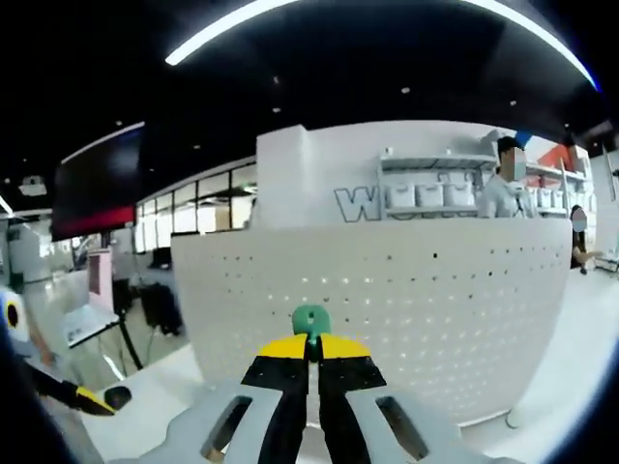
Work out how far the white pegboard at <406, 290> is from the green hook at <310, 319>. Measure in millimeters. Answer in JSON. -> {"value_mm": 137}
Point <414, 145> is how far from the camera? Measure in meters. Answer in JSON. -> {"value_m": 2.298}
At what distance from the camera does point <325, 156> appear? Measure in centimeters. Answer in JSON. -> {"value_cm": 274.3}
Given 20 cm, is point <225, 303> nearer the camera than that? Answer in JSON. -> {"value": false}
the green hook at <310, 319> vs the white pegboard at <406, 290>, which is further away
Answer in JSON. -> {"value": "white pegboard"}
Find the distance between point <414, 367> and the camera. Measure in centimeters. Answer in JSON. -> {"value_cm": 21.0}
